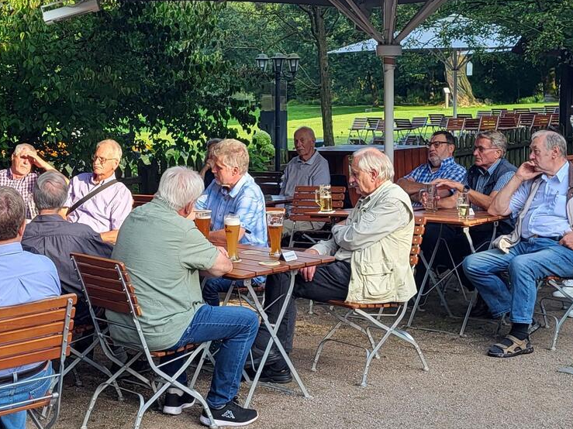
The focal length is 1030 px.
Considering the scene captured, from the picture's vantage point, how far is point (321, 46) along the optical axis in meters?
13.5

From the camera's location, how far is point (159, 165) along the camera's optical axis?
9925mm

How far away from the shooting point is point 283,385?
564cm

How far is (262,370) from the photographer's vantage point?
18.4 ft

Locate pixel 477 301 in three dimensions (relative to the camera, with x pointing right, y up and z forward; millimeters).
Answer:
(1359, -625, 7622)

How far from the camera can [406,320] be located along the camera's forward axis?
7.18 meters

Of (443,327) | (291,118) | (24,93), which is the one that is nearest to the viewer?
(443,327)

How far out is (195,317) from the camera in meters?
4.78

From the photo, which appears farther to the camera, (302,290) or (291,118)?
(291,118)

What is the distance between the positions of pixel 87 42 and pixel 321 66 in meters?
5.24

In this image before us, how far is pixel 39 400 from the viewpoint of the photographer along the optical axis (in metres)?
3.96

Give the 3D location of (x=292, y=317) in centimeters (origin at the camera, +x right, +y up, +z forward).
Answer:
(3, -59, 595)

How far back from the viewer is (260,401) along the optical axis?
535 cm

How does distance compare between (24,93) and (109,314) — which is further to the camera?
(24,93)

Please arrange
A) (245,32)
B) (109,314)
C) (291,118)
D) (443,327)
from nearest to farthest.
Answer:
1. (109,314)
2. (443,327)
3. (245,32)
4. (291,118)

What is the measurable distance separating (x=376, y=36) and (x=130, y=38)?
2.67 meters

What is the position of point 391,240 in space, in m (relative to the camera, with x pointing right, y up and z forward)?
(0.56, -0.14, 5.73)

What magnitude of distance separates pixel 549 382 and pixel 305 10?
38.4ft

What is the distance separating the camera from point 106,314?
491cm

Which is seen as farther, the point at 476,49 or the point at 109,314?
the point at 476,49

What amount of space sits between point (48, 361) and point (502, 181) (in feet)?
13.9

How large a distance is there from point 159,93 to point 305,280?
444cm

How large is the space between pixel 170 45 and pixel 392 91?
2692 millimetres
